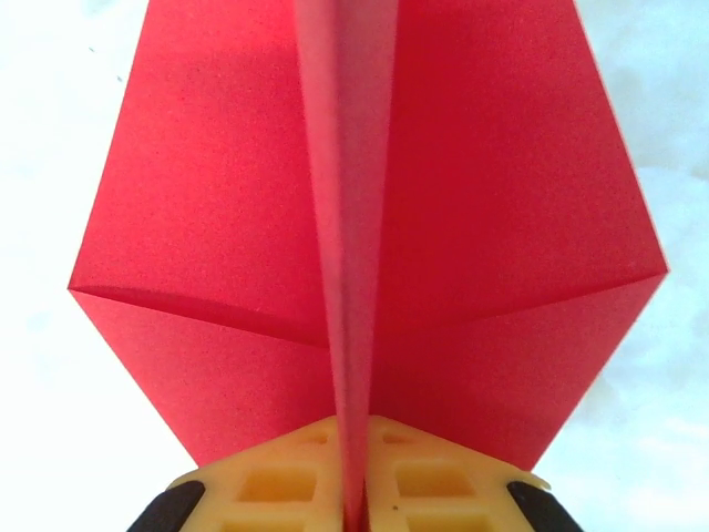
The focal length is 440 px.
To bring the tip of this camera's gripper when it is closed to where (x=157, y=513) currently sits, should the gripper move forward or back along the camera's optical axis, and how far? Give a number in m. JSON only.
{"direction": "back", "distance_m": 0.037}

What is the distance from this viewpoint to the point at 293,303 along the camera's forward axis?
3.65 inches

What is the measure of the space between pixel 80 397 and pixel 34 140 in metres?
0.064

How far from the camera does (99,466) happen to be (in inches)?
4.46

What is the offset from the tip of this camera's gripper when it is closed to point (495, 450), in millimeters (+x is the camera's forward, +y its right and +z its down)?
(7, 32, 6)

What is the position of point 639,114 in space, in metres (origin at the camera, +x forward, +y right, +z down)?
(0.099, 0.065, -0.036)

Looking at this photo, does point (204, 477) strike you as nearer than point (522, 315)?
Yes

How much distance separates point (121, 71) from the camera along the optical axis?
0.327ft

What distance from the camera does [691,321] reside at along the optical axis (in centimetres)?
10.4

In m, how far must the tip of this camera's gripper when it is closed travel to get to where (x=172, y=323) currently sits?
0.047

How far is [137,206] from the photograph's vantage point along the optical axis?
3.70 inches

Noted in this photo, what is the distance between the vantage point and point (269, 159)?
0.089 metres

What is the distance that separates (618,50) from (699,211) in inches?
1.64

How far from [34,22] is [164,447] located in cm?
10.6

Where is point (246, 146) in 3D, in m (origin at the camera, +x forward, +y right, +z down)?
(0.089, -0.022, -0.025)

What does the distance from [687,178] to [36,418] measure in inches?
6.74

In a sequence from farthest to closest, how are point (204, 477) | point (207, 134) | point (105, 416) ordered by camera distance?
1. point (105, 416)
2. point (207, 134)
3. point (204, 477)

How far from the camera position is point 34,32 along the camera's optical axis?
99mm

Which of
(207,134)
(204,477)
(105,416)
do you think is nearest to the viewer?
(204,477)

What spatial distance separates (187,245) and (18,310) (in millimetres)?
53

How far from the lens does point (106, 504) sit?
115 millimetres

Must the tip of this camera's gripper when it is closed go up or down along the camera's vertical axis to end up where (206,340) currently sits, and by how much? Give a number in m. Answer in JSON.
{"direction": "up", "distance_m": 0.020}

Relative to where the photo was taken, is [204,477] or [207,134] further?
[207,134]

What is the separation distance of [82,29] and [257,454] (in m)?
0.101

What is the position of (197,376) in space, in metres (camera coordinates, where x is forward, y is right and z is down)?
(0.098, -0.035, 0.024)

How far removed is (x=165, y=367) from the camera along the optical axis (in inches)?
3.87

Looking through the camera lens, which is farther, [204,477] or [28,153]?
[28,153]
